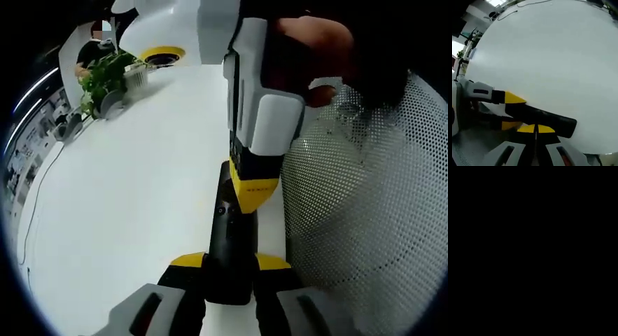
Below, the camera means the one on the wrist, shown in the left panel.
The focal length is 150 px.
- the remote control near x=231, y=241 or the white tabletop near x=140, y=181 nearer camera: the remote control
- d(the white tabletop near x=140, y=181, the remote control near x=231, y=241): 15 centimeters
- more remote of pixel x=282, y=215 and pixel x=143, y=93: pixel x=143, y=93
